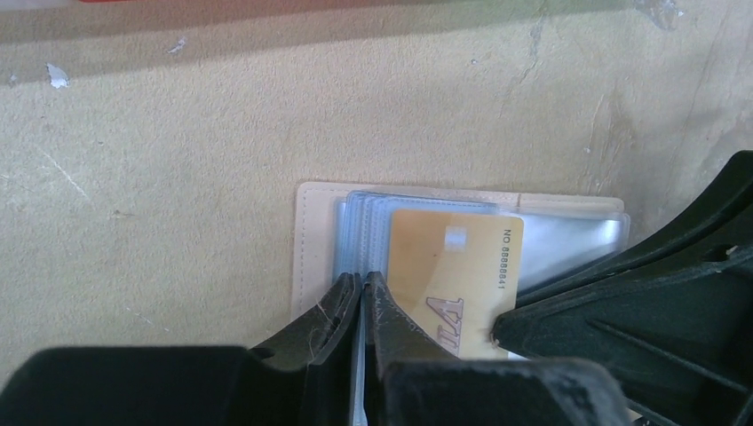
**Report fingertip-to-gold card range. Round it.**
4cm

